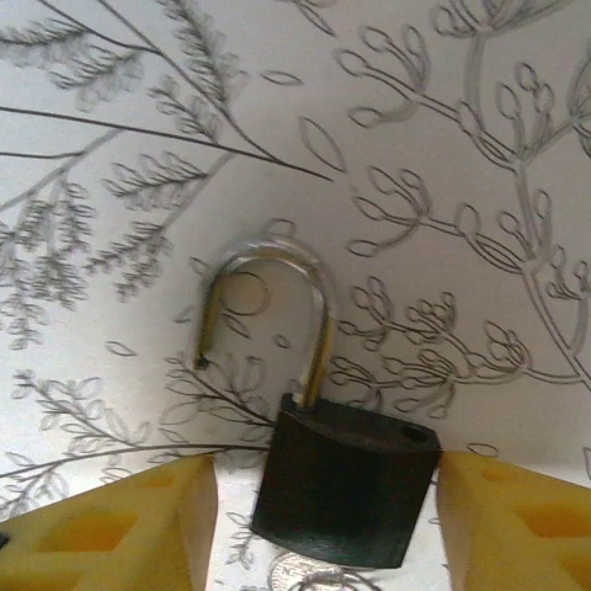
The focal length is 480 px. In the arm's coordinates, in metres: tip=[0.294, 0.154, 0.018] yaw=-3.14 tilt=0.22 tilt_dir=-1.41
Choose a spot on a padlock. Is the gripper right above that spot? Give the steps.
Padlock: pixel (349, 493)
Going straight down, the gripper lands at: (327, 478)
Gap right in the image: about 0.004 m
Gap up in the image: about 0.000 m
Image right, in the arm's axes = (cos(yaw), sin(yaw)) = (cos(-3.14), sin(-3.14)) = (-1.000, -0.002)
Image up, in the arm's axes = (-sin(yaw), cos(yaw)) = (0.002, -1.000)
Move = gap right * image right + gap up * image up = 0.004 * (-1.000, -0.002) + 0.000 * (0.002, -1.000) = (-0.004, 0.000) m
Goal = tip + move = (0.294, 0.154) + (-0.004, 0.000) = (0.290, 0.154) m
Distance to move = sqrt((-0.004)^2 + 0.000^2) = 0.004 m
Lined up (within 0.02 m)? 0.004 < 0.02, so yes
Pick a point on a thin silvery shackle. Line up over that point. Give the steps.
Thin silvery shackle: pixel (275, 314)
Going straight down, the gripper lands at: (327, 478)
Gap right in the image: about -0.010 m
Gap up in the image: about 0.031 m
Image right, in the arm's axes = (cos(yaw), sin(yaw)) = (cos(-3.14), sin(-3.14)) = (-1.000, -0.002)
Image up, in the arm's axes = (-sin(yaw), cos(yaw)) = (0.002, -1.000)
Move = gap right * image right + gap up * image up = -0.010 * (-1.000, -0.002) + 0.031 * (0.002, -1.000) = (0.010, -0.031) m
Goal = tip + move = (0.294, 0.154) + (0.010, -0.031) = (0.304, 0.123) m
Distance to move = sqrt(0.010^2 + (-0.031)^2) = 0.033 m
Lined up to begin with (within 0.02 m)? 0.033 >= 0.02, so no
